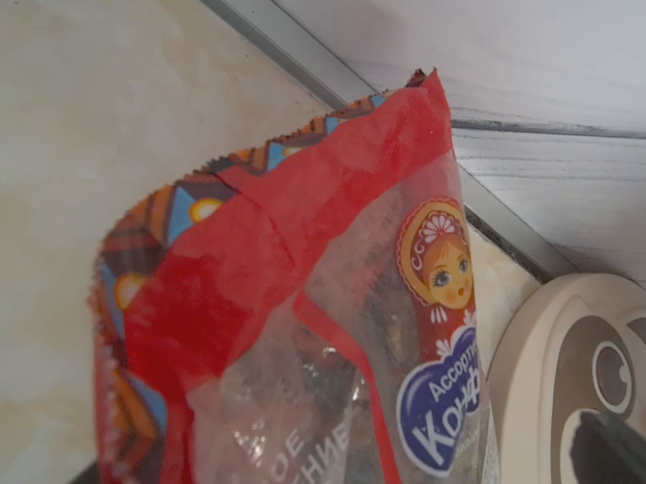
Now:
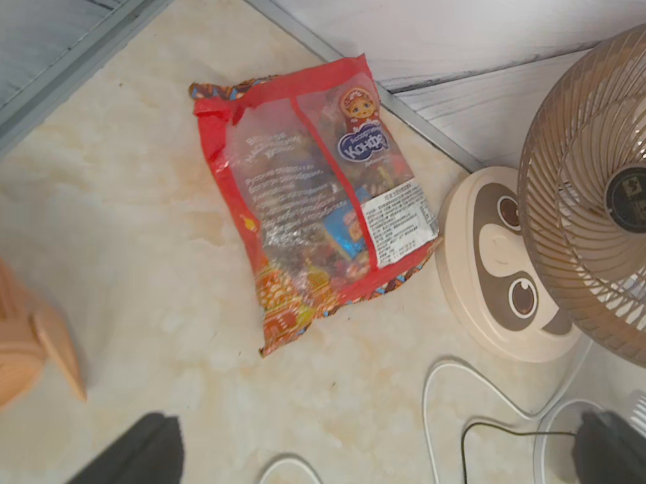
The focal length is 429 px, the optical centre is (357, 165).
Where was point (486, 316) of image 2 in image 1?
out of view
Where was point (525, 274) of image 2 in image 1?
out of view
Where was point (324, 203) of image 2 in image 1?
out of view
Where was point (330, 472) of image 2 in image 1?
out of view
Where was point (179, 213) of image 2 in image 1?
out of view
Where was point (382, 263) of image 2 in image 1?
out of view
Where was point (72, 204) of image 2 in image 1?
out of view
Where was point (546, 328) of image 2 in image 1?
out of view
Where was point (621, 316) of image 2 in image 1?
out of view
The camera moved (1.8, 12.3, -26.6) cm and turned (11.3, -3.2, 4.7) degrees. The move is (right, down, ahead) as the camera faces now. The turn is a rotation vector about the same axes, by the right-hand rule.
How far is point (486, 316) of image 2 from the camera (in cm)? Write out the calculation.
Match in image 1: out of view, so can't triangulate
Estimated depth ≈ 44.5 cm
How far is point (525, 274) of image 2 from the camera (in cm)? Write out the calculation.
Match in image 1: out of view, so can't triangulate
Estimated depth ≈ 47.7 cm
